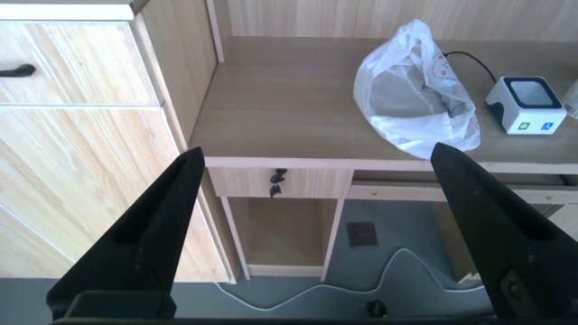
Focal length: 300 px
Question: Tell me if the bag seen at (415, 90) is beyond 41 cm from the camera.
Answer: Yes

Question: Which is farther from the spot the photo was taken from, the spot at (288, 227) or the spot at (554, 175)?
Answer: The spot at (288, 227)

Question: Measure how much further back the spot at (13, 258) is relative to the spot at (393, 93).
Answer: 20.5 cm

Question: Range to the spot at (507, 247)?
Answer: 8.3 cm

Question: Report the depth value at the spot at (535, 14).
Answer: 76.9 cm

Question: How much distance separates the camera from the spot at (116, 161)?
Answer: 55.3 cm

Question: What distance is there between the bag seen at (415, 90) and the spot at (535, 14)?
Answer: 42.8 cm

